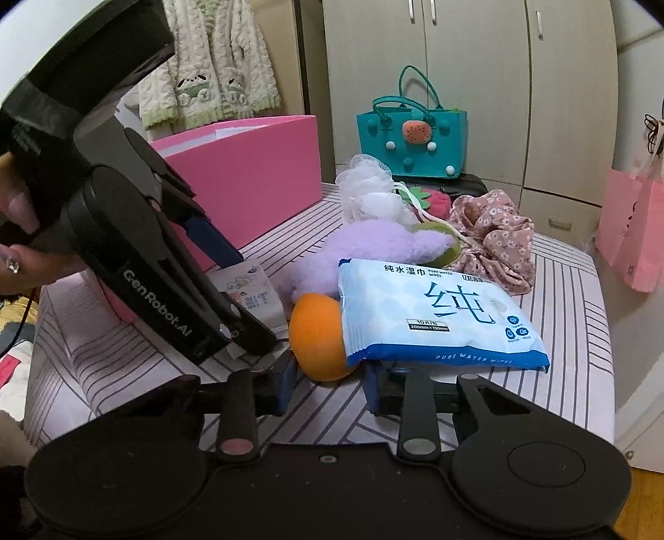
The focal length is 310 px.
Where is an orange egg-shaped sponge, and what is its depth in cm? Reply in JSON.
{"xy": [317, 342], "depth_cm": 13.6}
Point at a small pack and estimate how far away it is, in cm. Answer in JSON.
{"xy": [248, 295], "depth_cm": 19.5}
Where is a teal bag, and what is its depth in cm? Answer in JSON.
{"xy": [412, 141], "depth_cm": 75.8}
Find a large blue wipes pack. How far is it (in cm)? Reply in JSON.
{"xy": [436, 315], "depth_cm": 15.3}
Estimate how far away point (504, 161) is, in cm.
84.9
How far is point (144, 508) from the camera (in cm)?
3.4
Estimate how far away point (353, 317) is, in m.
0.14
